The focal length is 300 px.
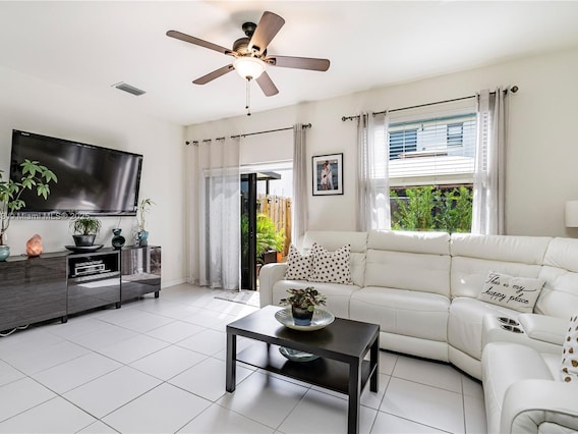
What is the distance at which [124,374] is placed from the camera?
2.28 metres

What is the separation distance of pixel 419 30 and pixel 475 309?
7.57 feet

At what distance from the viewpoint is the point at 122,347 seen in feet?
8.96

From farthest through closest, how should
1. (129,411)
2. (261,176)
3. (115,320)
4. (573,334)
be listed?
(261,176) > (115,320) > (129,411) > (573,334)

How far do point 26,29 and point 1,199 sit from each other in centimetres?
155

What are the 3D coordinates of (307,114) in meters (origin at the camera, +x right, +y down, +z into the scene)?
(0.26, -1.43, 4.22)

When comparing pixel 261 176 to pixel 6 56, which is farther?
pixel 261 176

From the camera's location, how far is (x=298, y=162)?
4.18 metres

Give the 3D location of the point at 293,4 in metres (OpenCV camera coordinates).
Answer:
(0.03, -1.56, 2.22)

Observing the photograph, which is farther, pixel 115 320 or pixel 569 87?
pixel 115 320

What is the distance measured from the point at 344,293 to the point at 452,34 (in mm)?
2477

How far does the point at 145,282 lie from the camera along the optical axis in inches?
166

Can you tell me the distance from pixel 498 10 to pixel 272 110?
113 inches

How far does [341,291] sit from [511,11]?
2639 millimetres

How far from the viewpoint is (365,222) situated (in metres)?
3.69

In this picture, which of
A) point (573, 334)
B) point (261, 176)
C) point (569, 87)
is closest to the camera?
point (573, 334)

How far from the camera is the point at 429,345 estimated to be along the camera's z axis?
2473mm

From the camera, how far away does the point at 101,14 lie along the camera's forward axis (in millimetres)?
2310

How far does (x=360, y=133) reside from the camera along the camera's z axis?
3743 mm

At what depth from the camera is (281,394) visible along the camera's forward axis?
2.05 meters

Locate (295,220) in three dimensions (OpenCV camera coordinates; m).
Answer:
(0.09, 0.05, 4.19)

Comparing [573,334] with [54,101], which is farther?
[54,101]

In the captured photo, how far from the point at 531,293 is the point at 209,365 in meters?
2.58
